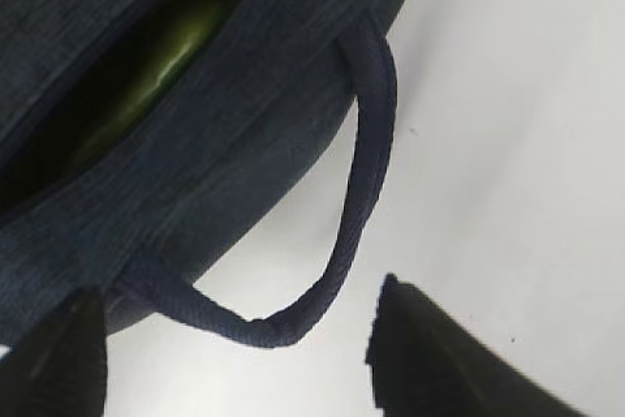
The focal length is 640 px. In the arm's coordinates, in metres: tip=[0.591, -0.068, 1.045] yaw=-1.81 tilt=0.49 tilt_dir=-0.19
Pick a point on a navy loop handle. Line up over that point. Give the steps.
Navy loop handle: at (154, 284)
Where the gripper would land: (242, 265)
Error right in the picture ≈ -0.027 m
Error up in the picture ≈ 0.004 m
Picture right, in the arm's axes = (cos(yaw), sin(yaw)) = (cos(-1.81), sin(-1.81)) = (-0.237, -0.972)
Picture up, in the arm's axes = (-sin(yaw), cos(yaw)) = (0.972, -0.237)
Move = error right × picture right + error up × picture up = -0.027 × (-0.237, -0.972) + 0.004 × (0.972, -0.237) = (0.010, 0.025) m
New position = tip + move = (0.591, -0.068) + (0.010, 0.025) = (0.601, -0.043) m
Length of the move = √(0.010² + 0.025²) = 0.027 m
Lined up before moving (within 0.02 m)? 0.027 ≥ 0.02, so no
